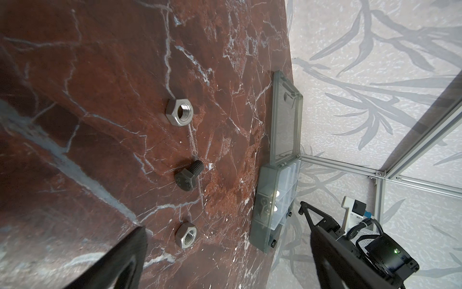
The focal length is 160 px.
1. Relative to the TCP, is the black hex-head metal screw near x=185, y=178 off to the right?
nope
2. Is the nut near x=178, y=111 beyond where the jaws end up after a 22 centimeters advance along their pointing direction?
nope
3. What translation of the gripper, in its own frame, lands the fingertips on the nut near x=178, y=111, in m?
left 0.048 meters / up 0.044 meters / forward 0.092 meters
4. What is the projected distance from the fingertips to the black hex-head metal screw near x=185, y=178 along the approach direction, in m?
0.073 meters
